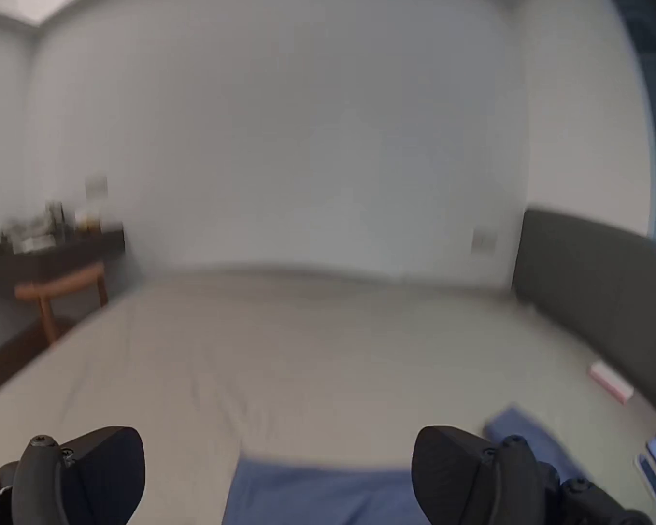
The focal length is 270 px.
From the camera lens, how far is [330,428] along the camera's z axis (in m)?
0.457

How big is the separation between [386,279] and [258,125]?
39.35 inches

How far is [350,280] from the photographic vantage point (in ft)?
4.460

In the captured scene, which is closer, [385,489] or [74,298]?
[385,489]

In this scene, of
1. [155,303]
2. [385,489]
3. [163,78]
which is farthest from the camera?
[163,78]

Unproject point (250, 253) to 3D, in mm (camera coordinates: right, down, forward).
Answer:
(-387, -51, 1344)

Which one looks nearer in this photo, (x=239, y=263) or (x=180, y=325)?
(x=180, y=325)

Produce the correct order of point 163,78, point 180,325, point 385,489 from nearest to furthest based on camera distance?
point 385,489 < point 180,325 < point 163,78

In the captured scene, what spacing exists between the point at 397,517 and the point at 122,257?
1.678 meters

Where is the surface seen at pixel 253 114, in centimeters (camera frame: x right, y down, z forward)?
(-32.4, -72.5, 118.2)

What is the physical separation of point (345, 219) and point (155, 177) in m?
0.998

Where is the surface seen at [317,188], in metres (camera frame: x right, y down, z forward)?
(-0.043, -0.356, 1.300)

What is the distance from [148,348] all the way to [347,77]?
141.3cm

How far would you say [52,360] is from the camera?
0.458m

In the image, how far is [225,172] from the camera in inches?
48.73

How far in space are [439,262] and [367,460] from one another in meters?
1.223

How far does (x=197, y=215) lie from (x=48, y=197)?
113.2cm

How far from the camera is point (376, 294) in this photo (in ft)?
3.966

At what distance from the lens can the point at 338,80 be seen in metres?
1.174

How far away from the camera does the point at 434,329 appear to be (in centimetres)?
92.4

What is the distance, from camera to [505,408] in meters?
0.527

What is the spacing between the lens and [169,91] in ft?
3.580

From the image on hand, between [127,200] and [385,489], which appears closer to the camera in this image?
[385,489]
